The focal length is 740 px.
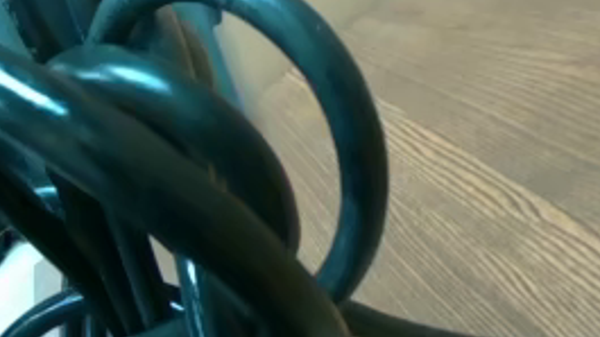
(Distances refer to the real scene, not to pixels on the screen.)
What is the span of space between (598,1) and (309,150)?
0.30m

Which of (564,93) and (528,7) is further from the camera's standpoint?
(528,7)

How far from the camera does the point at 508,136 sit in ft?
1.88

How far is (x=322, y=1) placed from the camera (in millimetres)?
949

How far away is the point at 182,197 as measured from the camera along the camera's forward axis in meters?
0.07

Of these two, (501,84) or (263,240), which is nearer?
(263,240)

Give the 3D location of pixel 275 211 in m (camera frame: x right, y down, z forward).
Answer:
(-0.003, 0.005, 0.081)

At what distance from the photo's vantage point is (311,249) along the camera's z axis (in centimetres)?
60.3

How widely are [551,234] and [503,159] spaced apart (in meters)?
0.10

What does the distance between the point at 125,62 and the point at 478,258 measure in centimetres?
43.5

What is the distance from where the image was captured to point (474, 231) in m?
0.51

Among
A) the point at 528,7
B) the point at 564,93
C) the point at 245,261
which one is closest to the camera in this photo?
the point at 245,261

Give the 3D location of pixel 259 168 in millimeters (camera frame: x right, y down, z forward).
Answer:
(-4, 0, 79)

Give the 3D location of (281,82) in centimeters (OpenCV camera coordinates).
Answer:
(-2.2, -10.6, 92.0)

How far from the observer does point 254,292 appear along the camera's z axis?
7.2 cm

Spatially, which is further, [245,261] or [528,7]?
[528,7]

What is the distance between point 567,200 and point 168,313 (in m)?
0.43

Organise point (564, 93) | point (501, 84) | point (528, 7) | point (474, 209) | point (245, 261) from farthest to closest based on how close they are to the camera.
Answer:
point (528, 7) > point (501, 84) > point (564, 93) > point (474, 209) > point (245, 261)

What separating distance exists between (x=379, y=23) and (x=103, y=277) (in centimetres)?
82.6

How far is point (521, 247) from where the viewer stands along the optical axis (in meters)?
0.47

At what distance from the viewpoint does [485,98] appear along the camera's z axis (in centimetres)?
63.1

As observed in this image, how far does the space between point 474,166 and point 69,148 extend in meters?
0.52

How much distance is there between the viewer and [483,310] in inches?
17.54
